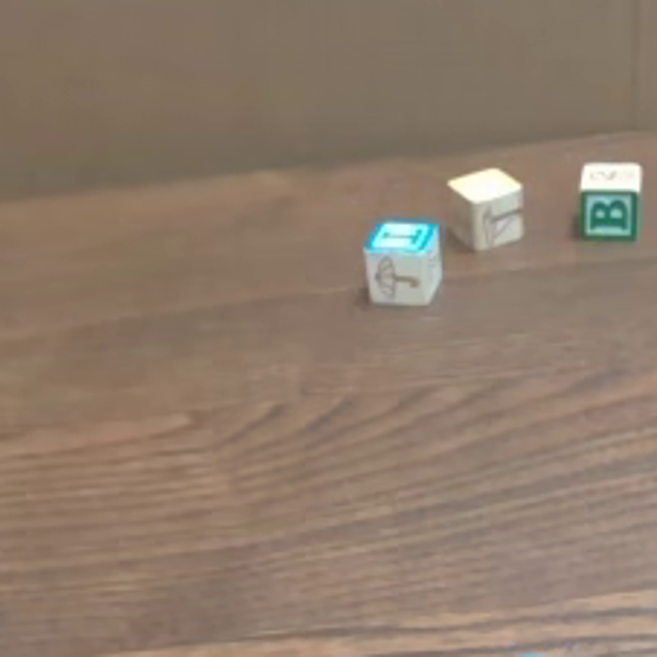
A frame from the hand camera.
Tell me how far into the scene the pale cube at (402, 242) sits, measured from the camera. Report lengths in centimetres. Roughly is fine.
Estimated at 45 centimetres.
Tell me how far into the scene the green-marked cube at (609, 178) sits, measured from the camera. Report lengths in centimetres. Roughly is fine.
Estimated at 49 centimetres.
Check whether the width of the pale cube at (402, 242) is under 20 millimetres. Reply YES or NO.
NO.
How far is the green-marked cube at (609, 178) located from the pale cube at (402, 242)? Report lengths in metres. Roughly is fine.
Close to 0.12 metres.
